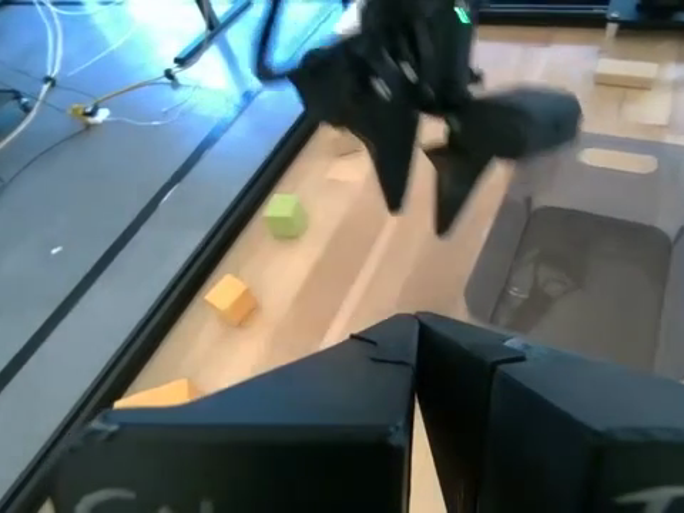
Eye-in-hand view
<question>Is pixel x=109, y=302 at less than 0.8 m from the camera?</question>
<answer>No.</answer>
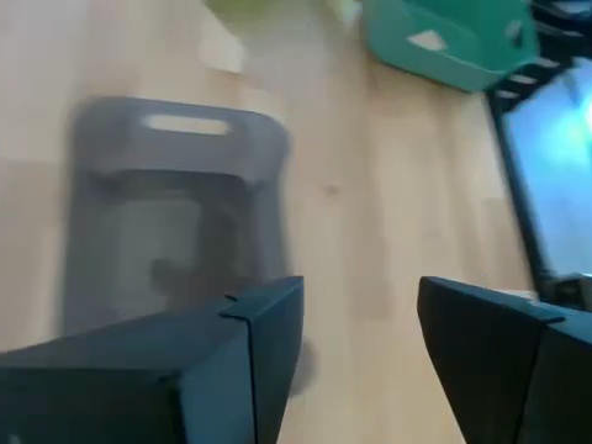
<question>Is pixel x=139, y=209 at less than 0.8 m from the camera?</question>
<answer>Yes.</answer>
